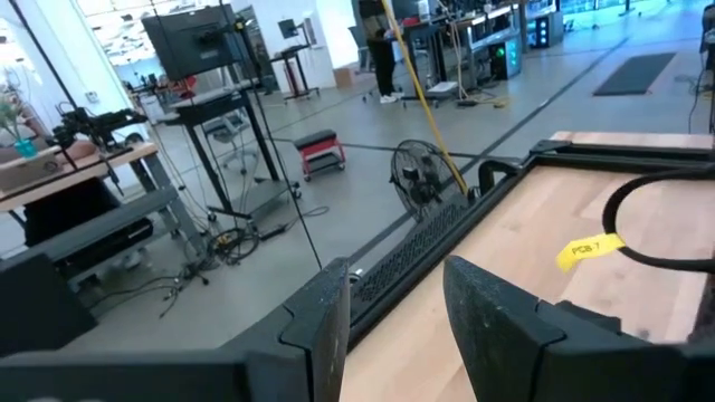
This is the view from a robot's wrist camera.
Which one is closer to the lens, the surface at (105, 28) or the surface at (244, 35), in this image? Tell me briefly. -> The surface at (244, 35), by the look of it.
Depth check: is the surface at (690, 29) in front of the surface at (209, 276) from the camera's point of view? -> No
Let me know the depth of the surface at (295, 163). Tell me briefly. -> That's 3.78 m.
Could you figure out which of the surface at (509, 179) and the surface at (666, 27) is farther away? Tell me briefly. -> The surface at (666, 27) sits farther back.
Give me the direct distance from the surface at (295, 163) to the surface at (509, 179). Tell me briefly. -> 3.29 m or so.
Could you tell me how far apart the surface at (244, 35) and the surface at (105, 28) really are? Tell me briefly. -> Just about 2.67 m.
